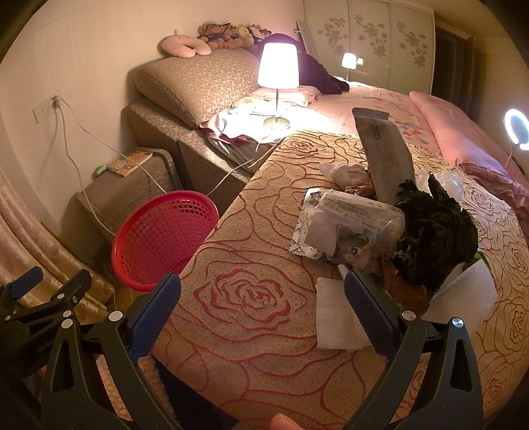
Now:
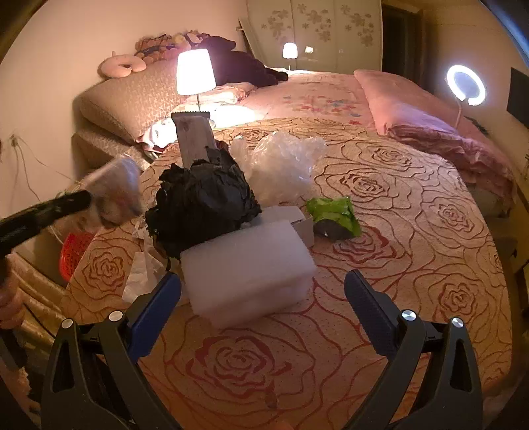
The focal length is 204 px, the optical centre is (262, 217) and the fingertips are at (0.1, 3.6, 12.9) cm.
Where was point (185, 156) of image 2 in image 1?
[378, 173]
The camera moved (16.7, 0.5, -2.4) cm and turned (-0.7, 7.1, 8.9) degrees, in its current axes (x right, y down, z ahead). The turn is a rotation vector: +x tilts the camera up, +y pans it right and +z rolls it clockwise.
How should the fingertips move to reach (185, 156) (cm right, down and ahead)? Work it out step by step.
Same point in image 1: (378, 173)
Lens distortion: too large to triangulate
Depth: about 20.2 cm
Right of the camera: about -8.4 cm
Down from the camera: about -6.6 cm
From the fingertips = (right, down, depth) - fingertips = (-8.4, -6.6, 20.2) - (0.1, 3.6, 12.9) = (-8.5, -10.2, 7.3) cm
Between the fingers? no
